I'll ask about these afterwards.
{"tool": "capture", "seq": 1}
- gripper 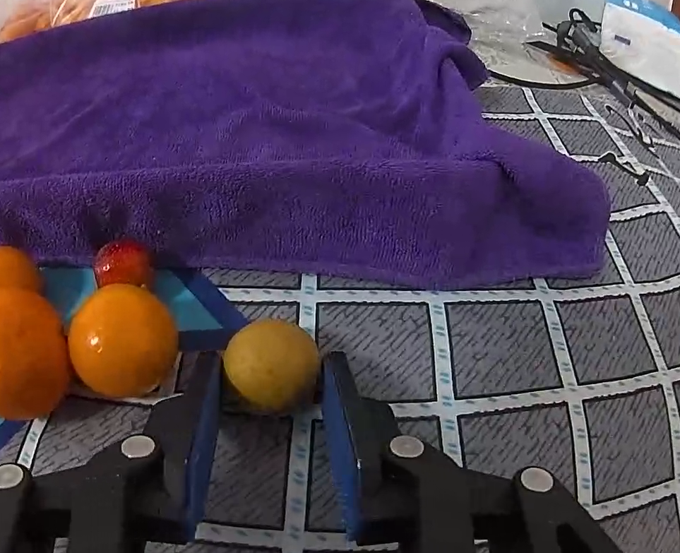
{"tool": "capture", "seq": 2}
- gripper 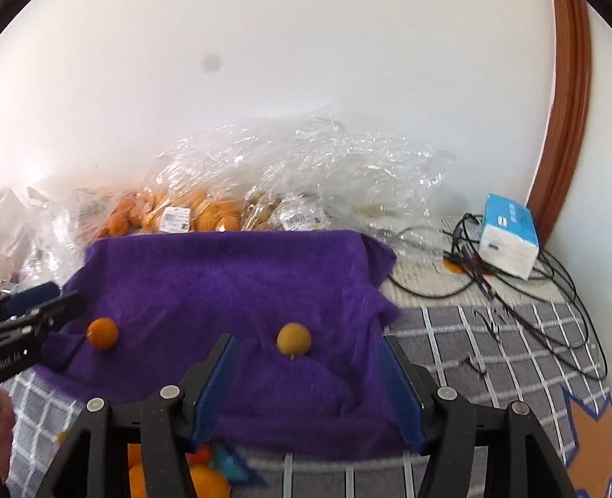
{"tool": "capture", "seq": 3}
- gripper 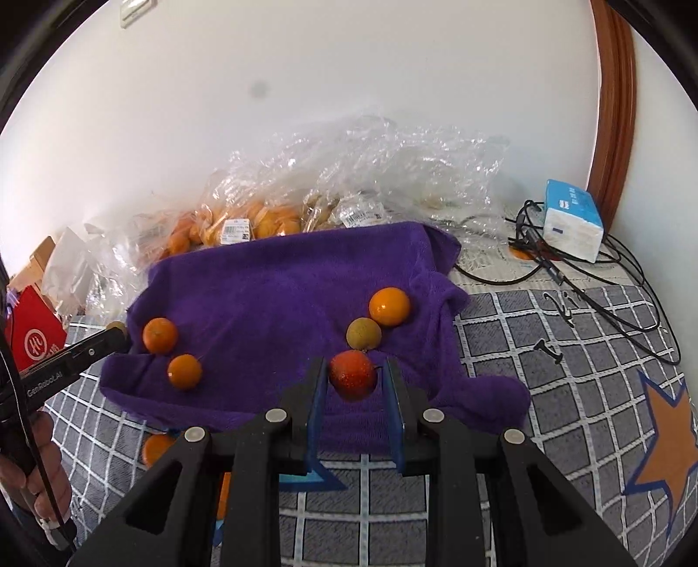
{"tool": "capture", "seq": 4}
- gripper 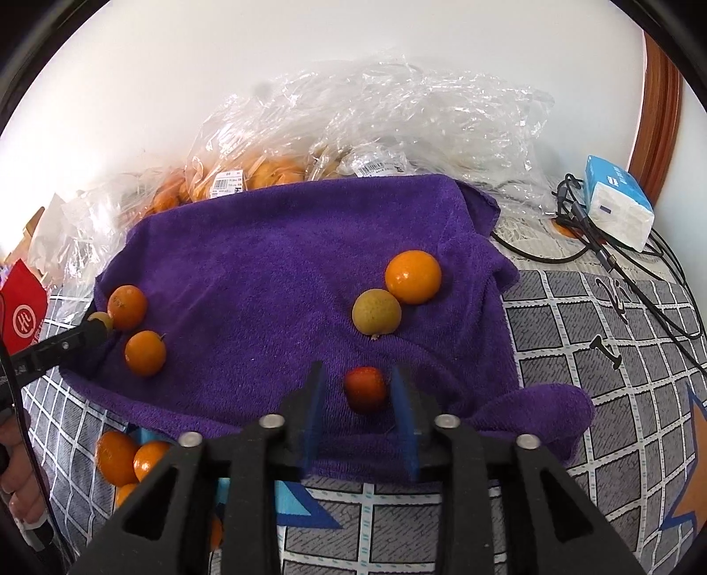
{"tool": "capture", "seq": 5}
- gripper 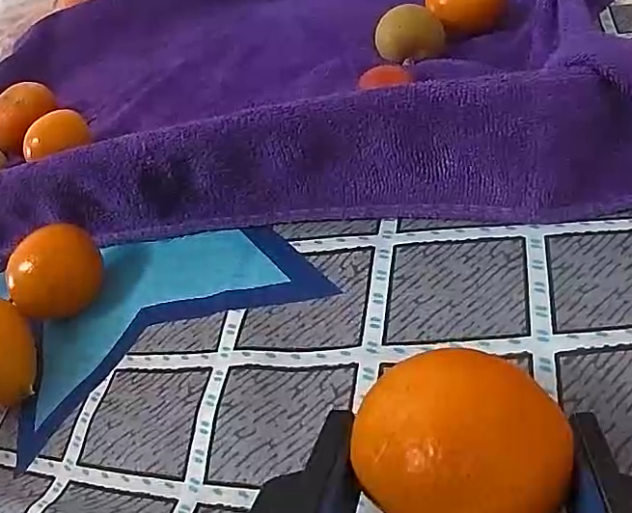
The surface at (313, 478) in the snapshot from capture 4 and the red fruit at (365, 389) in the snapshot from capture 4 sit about 5 cm from each other.
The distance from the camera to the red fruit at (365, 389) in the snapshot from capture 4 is 12 cm.
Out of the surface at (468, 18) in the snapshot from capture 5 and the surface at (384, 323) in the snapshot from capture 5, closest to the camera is the surface at (384, 323) in the snapshot from capture 5.
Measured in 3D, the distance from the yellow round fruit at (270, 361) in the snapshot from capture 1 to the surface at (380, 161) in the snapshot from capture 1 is 7 cm.
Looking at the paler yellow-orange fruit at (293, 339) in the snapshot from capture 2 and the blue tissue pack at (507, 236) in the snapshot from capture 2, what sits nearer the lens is the paler yellow-orange fruit.
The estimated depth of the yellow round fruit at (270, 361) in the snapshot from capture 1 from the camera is 11 cm.
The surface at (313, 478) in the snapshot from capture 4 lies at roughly 11 cm from the camera.
